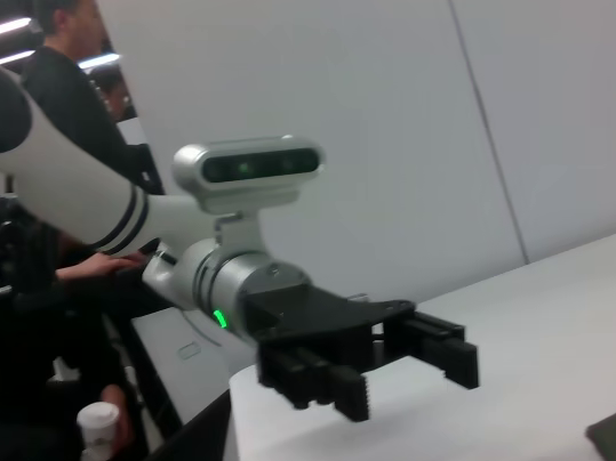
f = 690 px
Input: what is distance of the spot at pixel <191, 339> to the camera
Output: Its depth is about 189.2 cm.
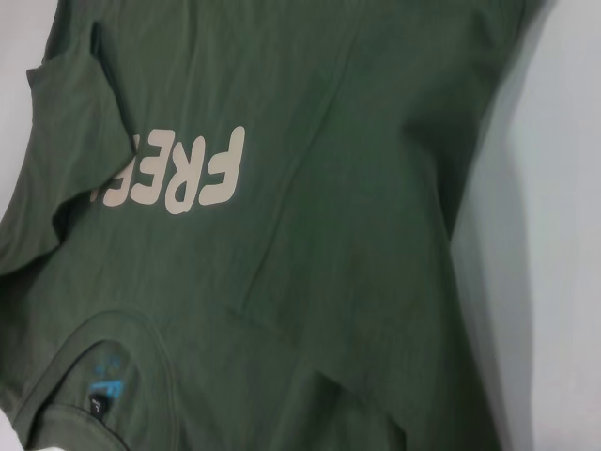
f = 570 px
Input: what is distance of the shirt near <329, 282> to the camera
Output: Its depth is about 25.9 cm.
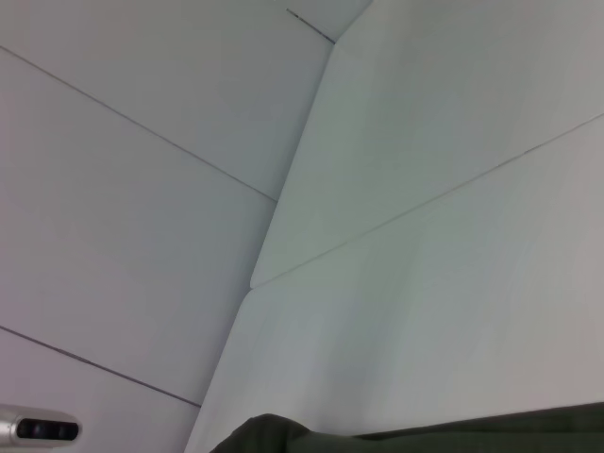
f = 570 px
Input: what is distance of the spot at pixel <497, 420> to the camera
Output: Its depth is about 35.8 cm.
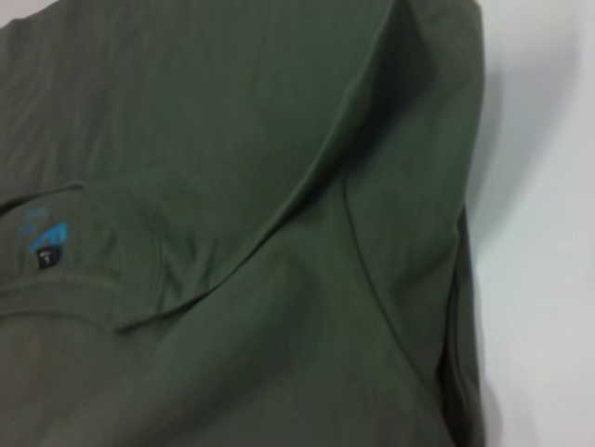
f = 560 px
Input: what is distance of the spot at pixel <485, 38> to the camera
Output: Its depth is about 30.3 cm.
